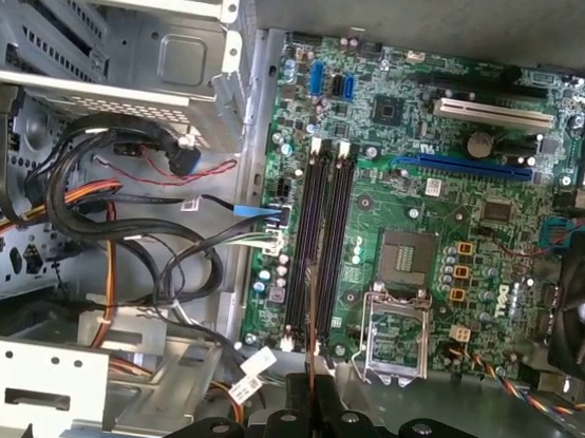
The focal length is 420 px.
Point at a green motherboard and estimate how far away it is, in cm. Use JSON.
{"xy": [459, 240], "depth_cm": 32.8}
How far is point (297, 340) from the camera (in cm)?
32.7
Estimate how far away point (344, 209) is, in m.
0.318
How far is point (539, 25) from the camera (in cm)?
26.7
